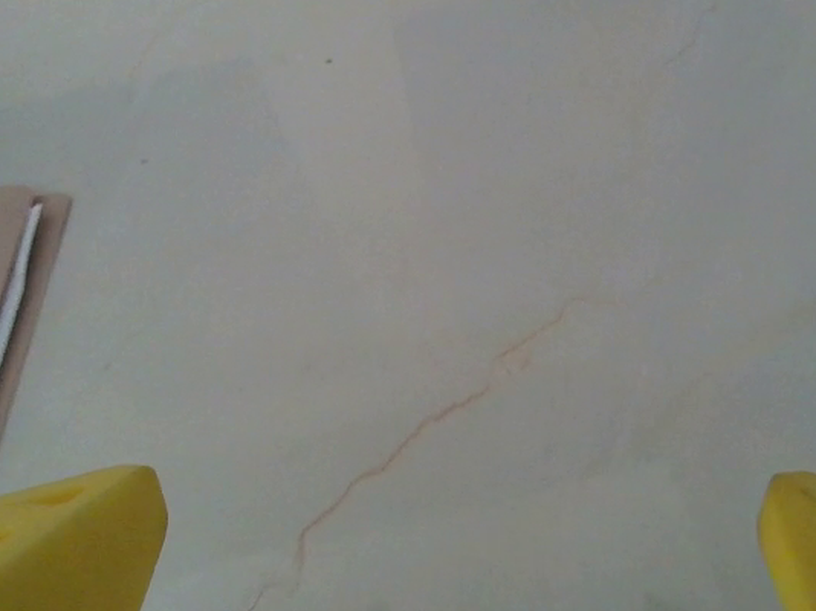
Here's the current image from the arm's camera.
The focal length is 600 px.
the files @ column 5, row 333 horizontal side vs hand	left
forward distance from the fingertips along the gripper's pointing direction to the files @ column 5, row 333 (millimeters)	106
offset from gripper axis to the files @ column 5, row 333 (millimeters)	left 158 / down 35
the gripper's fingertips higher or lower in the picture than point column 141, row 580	higher
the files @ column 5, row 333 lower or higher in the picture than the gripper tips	higher
